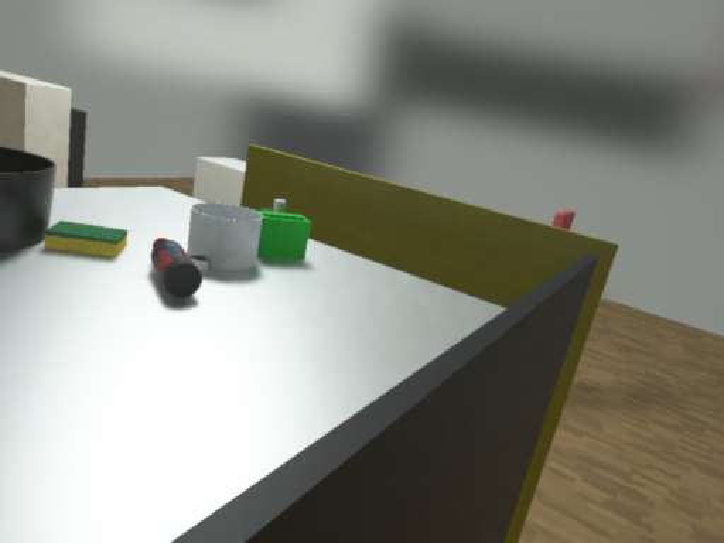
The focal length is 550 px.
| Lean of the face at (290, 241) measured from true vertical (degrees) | 0 deg |
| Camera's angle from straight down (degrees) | 74 deg |
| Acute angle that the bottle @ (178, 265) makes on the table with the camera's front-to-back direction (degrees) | 33 deg |
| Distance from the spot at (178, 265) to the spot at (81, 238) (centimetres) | 22.1 centimetres |
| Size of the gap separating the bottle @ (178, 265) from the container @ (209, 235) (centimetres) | 3.9 centimetres |
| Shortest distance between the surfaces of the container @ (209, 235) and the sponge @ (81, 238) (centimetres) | 10.0 centimetres |
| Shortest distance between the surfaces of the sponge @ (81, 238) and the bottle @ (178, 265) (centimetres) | 5.0 centimetres |
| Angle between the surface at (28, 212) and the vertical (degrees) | 4 deg |
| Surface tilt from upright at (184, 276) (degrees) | 0 deg |
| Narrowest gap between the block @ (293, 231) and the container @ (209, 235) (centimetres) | 1.0 centimetres |
